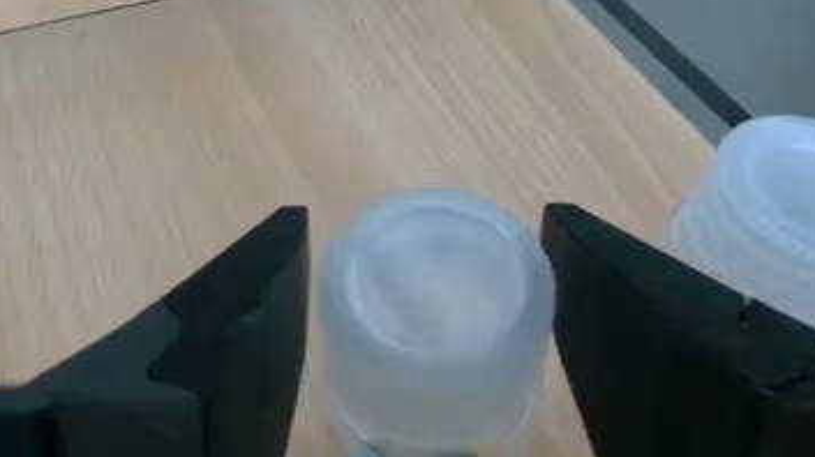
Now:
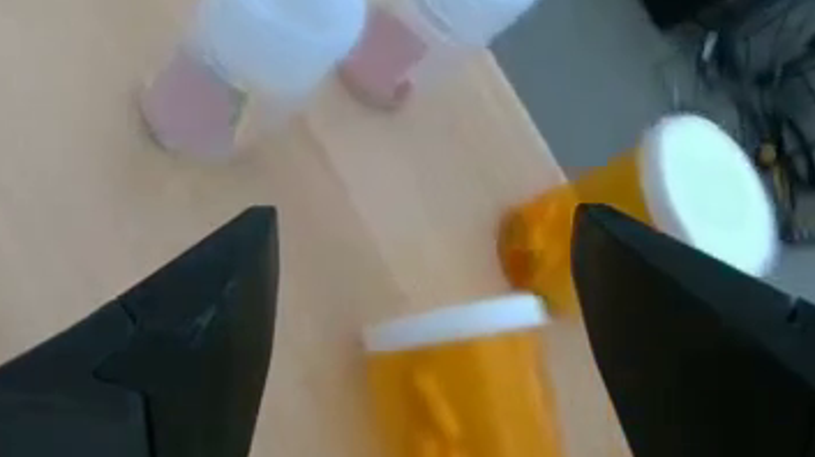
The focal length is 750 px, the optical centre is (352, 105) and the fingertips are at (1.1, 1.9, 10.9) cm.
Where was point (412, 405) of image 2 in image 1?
out of view
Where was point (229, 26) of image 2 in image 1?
[348, 376]
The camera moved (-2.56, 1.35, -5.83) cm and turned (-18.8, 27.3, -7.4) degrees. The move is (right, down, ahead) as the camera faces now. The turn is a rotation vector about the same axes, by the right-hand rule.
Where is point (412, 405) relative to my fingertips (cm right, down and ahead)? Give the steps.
Same point in image 1: out of view, so can't triangulate
Depth by eye ≈ 16.4 cm
Right of the camera = (x − centre x) × depth ÷ focal length = (412 − 352) × 16.4 ÷ 750 = 1.3 cm
Down from the camera = (y − centre y) × depth ÷ focal length = (405 − 105) × 16.4 ÷ 750 = 6.6 cm
Offset = (right, down, depth) − fingertips = (1.3, 6.6, 16.4) − (1.1, 1.9, 10.9) = (0.2, 4.7, 5.5) cm
Between the fingers? no
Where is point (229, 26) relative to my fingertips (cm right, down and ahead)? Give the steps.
Same point in image 1: (348, 376)
Lens distortion: small
Corrected for the turn = (348, 376) rotated by (18.8, -27.3, 7.4) degrees = (-52, 105)
Parallax in x = -52 − 229 = -281 px
Pixels from centre = -52 − 352 = -404 px
Depth = (focal length × move right − pixels from centre × move ahead) ÷ parallax = (750 × (-2.56) − (-404) × (-5.83)) ÷ (-281) = (-1920 − 2355.32) ÷ (-281) = -4275.32 ÷ (-281) = 15.2 cm
Right of the camera = (x − centre x) × depth ÷ focal length = (229 − 352) × 15.2 ÷ 750 = -2.5 cm
Down from the camera = (y − centre y) × depth ÷ focal length = (26 − 105) × 15.2 ÷ 750 = -1.6 cm
Offset = (right, down, depth) − fingertips = (-2.5, -1.6, 15.2) − (1.1, 1.9, 10.9) = (-3.6, -3.5, 4.3) cm
Between the fingers? no
